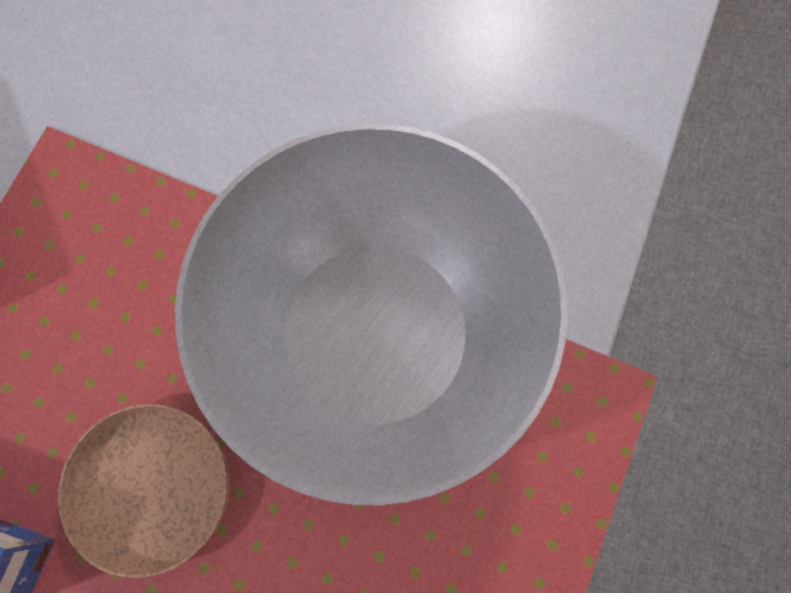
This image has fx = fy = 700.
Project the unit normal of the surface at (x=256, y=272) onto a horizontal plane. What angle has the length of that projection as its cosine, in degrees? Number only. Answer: 38
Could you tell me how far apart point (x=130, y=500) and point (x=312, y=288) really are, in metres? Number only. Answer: 0.160
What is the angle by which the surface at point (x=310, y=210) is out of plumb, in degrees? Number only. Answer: 34
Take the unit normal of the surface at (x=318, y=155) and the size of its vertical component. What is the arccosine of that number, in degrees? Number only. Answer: 82
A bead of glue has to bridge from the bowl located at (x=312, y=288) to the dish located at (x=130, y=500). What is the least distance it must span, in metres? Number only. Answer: 0.030
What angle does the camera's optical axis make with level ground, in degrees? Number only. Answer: 76
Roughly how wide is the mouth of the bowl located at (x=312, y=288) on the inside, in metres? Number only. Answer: 0.188
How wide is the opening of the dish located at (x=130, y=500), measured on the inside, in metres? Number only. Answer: 0.090
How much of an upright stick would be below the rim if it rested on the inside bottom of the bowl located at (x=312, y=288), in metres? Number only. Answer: 0.079
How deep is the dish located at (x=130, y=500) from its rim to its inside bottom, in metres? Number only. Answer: 0.014
